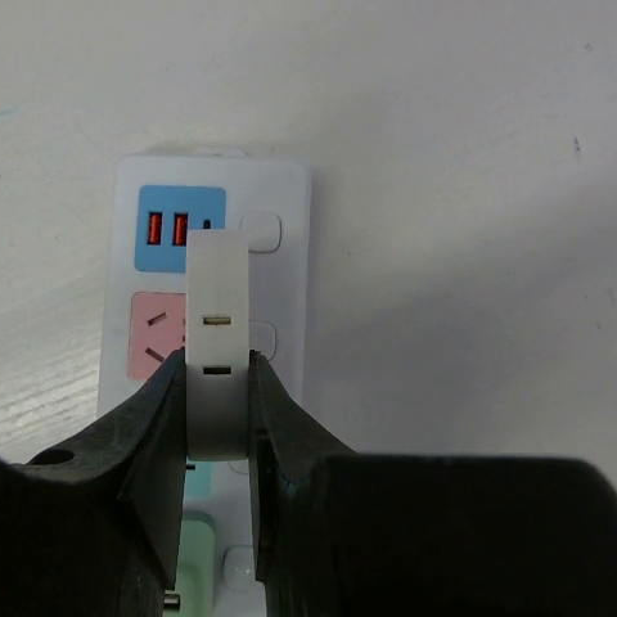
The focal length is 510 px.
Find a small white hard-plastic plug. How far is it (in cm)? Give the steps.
Position in the image: (216, 302)
Edge pixels: (217, 229), (217, 460)
Size in pixels = 460 - 229 = 231 px
Real size ≈ 6.2 cm
Distance from the camera = focal length * real size / size in pixels = 510 * 6.2 / 231 = 13.7 cm
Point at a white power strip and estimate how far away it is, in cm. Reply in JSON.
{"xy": [286, 206], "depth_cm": 19.4}
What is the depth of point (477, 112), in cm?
22.3
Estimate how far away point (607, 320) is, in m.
0.214
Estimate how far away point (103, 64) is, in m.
0.233
